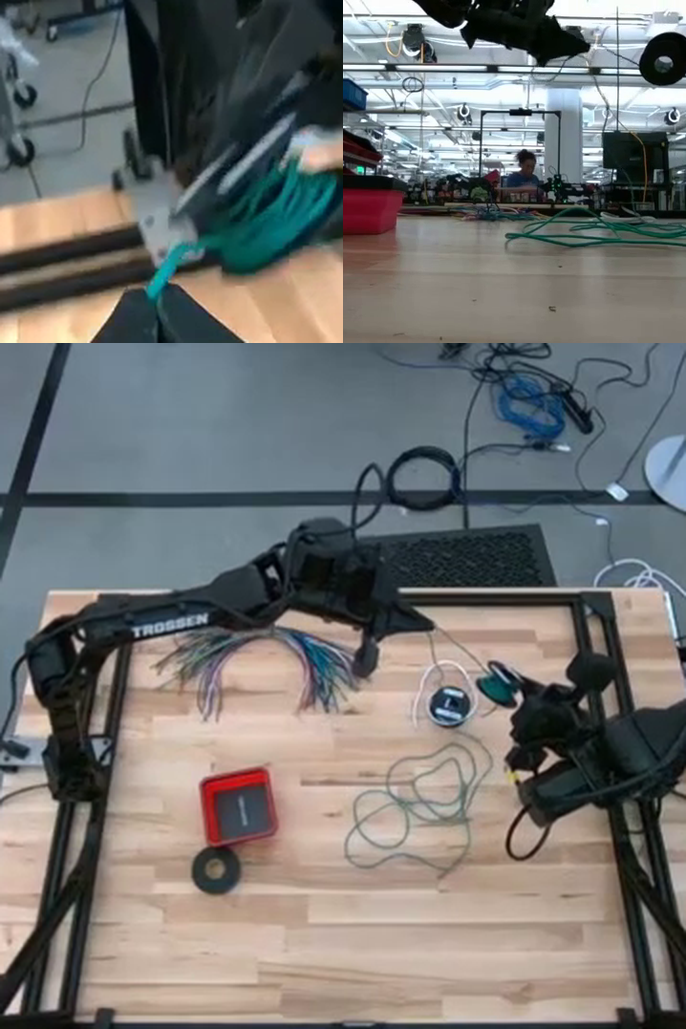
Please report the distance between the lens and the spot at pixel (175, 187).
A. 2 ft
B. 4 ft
A
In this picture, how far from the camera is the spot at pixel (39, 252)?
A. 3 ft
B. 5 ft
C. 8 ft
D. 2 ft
D
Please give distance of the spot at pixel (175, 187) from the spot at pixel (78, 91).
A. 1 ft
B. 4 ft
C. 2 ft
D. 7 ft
D
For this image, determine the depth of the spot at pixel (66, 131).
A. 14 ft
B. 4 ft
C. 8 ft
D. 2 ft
C
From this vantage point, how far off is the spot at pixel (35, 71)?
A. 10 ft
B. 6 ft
A
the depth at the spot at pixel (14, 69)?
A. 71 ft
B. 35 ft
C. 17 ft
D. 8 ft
D
